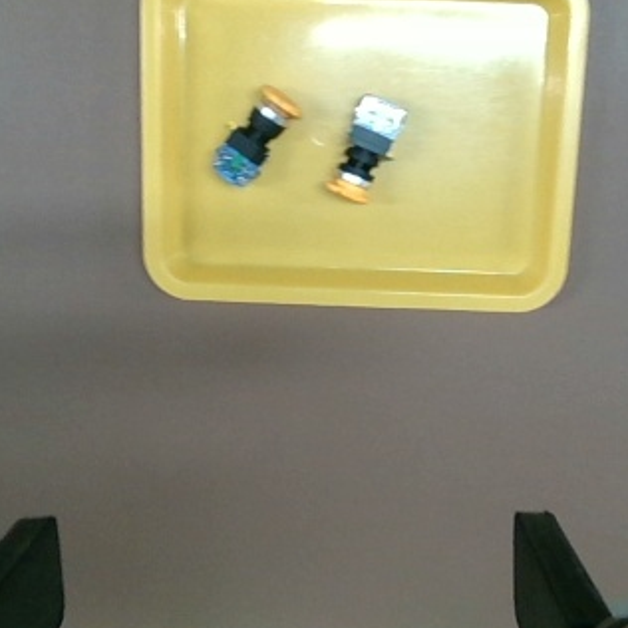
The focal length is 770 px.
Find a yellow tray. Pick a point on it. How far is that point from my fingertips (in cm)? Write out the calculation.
Where the fingertips would meet: pixel (287, 527), depth ≈ 16.4 cm
Yellow tray: pixel (468, 44), depth ≈ 59.9 cm
Forward = object depth - fingertip depth = 59.9 - 16.4 = 43.5 cm
Right of the fingertips ≈ 11.2 cm
Down from the fingertips ≈ -21.8 cm
Total distance = √(forward² + right² + down²) = √(43.5² + 11.2² + (-21.8)²) = 49.9 cm
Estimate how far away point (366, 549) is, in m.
0.680
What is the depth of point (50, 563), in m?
0.146
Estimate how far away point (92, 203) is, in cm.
63.1
